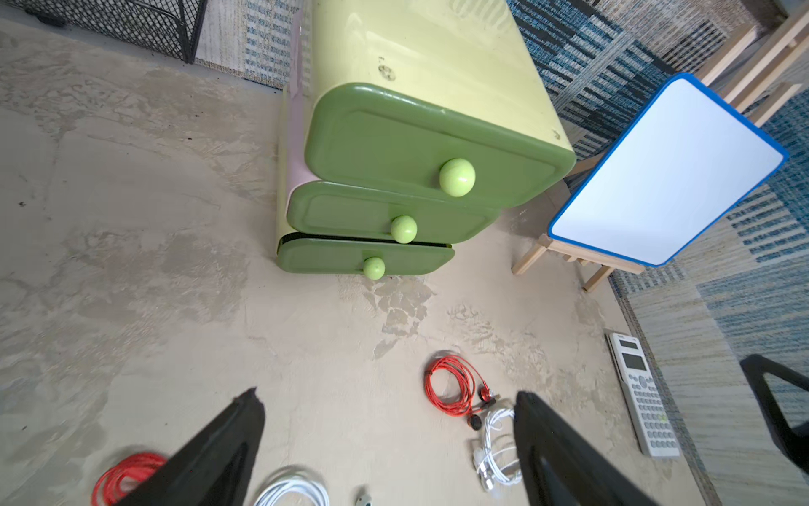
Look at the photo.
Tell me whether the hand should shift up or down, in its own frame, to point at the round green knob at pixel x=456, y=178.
up

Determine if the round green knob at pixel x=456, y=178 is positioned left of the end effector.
no

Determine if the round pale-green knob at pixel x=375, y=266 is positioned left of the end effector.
yes

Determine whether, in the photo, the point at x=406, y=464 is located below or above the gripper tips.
below

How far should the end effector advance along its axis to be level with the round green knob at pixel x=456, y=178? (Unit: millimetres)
117 mm

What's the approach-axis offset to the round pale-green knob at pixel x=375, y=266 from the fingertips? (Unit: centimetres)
19.3 cm

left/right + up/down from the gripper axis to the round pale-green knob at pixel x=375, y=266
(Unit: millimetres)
left: 17 mm / down: 63 mm

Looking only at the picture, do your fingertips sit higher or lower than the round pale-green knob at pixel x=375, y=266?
lower

